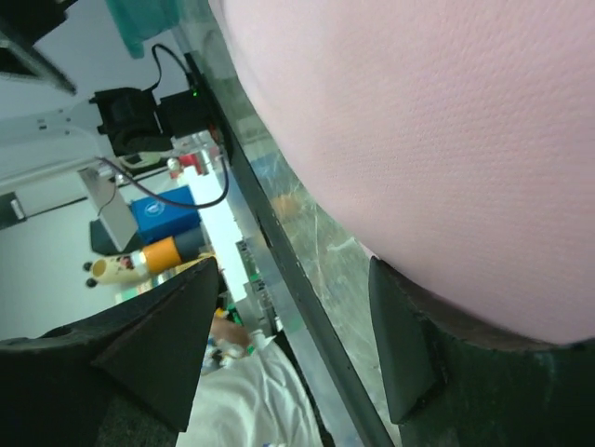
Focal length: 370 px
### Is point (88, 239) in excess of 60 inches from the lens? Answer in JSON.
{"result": true}

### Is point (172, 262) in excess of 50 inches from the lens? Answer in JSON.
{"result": true}

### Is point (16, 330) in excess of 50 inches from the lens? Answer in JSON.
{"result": true}

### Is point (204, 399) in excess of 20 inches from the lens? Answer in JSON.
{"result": true}

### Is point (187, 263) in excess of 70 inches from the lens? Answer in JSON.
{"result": true}

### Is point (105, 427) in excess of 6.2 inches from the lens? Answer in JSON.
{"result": false}

